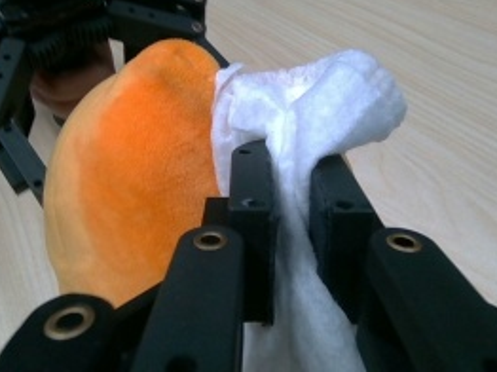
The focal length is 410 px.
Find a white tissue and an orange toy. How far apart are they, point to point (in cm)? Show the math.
White tissue: at (323, 107), depth: about 9.9 cm
Orange toy: at (129, 181), depth: about 10.6 cm
Offset in the image plane: about 5.1 cm
Depth offset = 10.6 - 9.9 = 0.7 cm
Total distance = sqrt(offset in the image plane^2 + depth offset^2) = sqrt(5.1^2 + 0.7^2) = 5.1 cm
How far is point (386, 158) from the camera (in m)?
0.24
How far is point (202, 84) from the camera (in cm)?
12.6
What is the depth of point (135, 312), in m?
0.06
